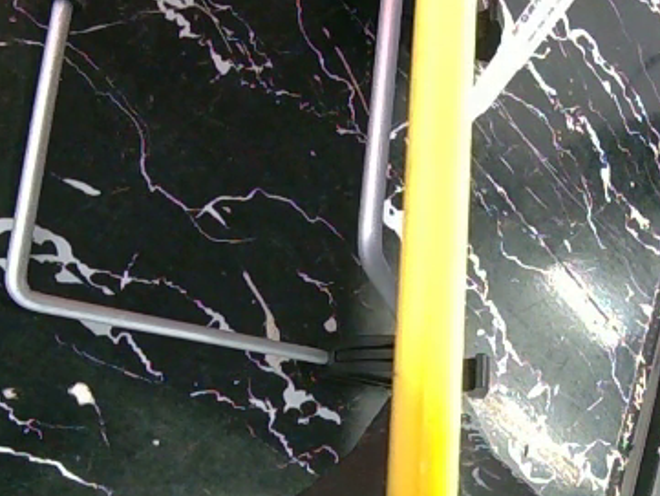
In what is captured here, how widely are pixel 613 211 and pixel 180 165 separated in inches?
10.46

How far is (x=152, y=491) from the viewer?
21.6 cm

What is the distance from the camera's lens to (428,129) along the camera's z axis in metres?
0.066

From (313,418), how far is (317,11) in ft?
0.509

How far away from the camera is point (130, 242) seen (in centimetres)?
22.7

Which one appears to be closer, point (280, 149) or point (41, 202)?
point (41, 202)

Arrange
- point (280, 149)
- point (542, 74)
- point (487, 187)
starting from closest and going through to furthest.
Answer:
point (280, 149), point (487, 187), point (542, 74)

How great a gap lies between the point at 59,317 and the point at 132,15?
9.8 centimetres

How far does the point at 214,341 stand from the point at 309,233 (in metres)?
0.056

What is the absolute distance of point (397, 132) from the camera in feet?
0.996

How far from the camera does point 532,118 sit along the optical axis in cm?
36.6

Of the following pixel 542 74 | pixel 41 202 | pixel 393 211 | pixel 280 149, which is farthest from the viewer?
pixel 542 74

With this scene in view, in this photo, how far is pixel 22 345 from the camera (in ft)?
0.668

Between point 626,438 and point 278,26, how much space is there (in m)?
0.280

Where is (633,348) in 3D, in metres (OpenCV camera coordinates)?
(0.176, 0.058, 0.392)

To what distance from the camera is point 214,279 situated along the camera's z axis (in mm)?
241

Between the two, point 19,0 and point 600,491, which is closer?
point 19,0

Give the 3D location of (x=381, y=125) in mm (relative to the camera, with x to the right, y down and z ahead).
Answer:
(21, -48, 290)

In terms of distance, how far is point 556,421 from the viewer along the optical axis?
0.338m

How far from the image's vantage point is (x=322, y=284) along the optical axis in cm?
26.7

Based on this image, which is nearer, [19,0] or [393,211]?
[19,0]

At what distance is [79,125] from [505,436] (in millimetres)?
213

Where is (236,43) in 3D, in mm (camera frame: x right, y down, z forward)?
(-31, -71, 263)
